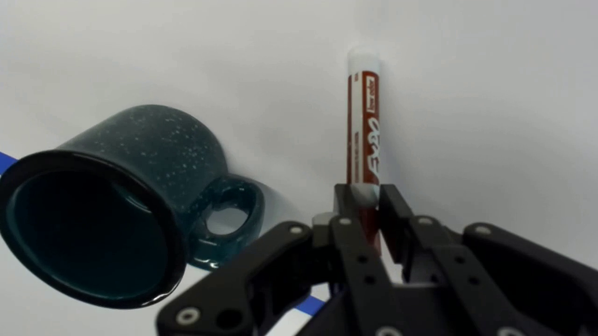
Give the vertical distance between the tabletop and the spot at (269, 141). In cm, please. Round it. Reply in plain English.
The spot at (269, 141) is 0 cm above the tabletop.
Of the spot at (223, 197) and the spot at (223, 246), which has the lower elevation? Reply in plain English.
The one that's lower is the spot at (223, 197).
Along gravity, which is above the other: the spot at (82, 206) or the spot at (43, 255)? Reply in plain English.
Of the spot at (82, 206) and the spot at (43, 255), the spot at (43, 255) is higher.
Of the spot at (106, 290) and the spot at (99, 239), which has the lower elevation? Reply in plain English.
The one that's lower is the spot at (99, 239).
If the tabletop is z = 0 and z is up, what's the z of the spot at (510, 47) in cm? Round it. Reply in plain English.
Measured up from the tabletop, the spot at (510, 47) is at 0 cm.
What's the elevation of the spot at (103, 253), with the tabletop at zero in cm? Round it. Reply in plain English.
Measured up from the tabletop, the spot at (103, 253) is at 7 cm.
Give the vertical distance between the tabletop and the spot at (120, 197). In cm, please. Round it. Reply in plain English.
Relative to the tabletop, the height of the spot at (120, 197) is 2 cm.
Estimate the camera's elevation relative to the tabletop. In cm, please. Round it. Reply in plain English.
The lens's height over the tabletop is 23 cm.
